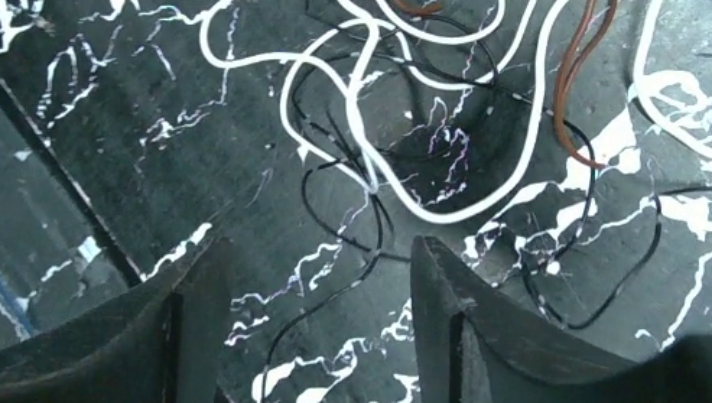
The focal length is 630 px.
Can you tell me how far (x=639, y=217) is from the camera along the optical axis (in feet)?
0.663

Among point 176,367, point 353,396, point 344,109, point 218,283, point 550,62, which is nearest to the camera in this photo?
point 176,367

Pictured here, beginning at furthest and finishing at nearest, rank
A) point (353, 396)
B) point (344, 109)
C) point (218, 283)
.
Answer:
point (353, 396) → point (344, 109) → point (218, 283)

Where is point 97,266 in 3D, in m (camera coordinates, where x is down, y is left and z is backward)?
(0.029, 0.116, -0.281)

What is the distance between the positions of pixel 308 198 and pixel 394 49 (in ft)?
0.212

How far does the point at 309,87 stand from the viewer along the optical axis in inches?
9.00

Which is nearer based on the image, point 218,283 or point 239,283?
point 218,283

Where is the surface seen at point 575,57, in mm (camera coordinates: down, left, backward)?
(-46, -70, -198)

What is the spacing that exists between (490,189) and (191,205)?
0.121 m

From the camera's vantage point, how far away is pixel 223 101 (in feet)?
0.792

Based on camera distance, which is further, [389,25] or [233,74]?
[233,74]

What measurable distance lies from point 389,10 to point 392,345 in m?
0.123

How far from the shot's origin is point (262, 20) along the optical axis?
22.9 centimetres

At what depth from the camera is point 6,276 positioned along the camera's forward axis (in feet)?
0.984

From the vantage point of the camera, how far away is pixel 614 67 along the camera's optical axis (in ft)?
0.638

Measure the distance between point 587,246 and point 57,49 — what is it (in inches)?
8.88

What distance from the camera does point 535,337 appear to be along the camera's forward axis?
84 millimetres

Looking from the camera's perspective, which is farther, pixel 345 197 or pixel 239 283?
pixel 239 283

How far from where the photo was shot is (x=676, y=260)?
20.1cm

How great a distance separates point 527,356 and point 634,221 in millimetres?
146

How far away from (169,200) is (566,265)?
0.515 feet

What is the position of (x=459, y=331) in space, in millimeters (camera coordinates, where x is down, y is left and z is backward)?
(18, -14, -88)

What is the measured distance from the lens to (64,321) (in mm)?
294
